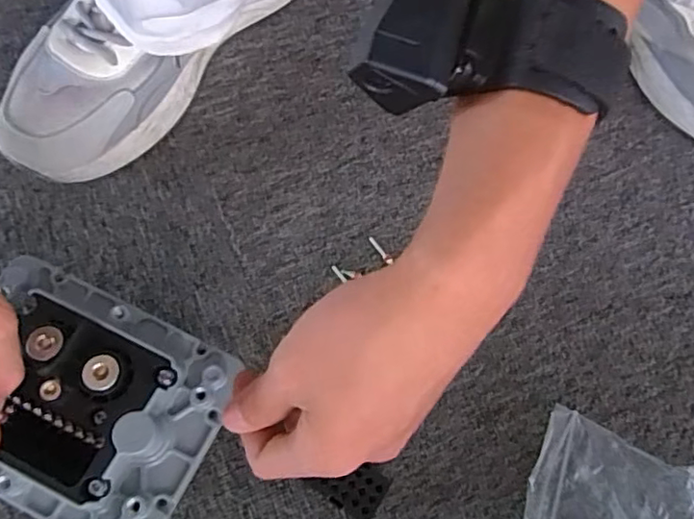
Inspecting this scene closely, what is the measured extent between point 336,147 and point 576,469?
0.265 metres

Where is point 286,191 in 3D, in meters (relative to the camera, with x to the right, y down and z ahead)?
(-0.041, -0.047, 0.415)

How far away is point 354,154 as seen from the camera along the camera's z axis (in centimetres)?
42.5

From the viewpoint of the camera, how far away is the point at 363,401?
214 millimetres

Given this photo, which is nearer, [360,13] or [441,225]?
[441,225]

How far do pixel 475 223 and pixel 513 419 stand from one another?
0.206m

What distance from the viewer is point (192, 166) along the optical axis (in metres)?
0.423

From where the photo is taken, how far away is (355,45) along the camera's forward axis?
0.462 m

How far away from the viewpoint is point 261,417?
25.2 centimetres

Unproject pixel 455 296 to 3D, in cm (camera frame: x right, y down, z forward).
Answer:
(3.7, 1.3, 19.8)

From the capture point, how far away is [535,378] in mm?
364

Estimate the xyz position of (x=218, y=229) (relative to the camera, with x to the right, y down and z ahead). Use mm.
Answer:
(-86, -20, 404)

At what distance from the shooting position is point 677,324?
37.5 centimetres

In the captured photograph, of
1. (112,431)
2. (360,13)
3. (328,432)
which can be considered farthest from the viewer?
(360,13)

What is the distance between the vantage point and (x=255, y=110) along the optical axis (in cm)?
44.1

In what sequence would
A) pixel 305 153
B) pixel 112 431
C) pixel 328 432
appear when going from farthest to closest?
pixel 305 153 → pixel 112 431 → pixel 328 432

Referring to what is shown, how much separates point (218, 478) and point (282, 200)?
0.184m

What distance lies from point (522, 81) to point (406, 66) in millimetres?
41

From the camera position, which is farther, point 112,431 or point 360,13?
point 360,13

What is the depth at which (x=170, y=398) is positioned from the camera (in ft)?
1.059

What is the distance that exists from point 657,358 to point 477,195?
24.8cm

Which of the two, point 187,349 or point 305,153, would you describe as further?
point 305,153

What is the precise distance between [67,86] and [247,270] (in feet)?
0.522
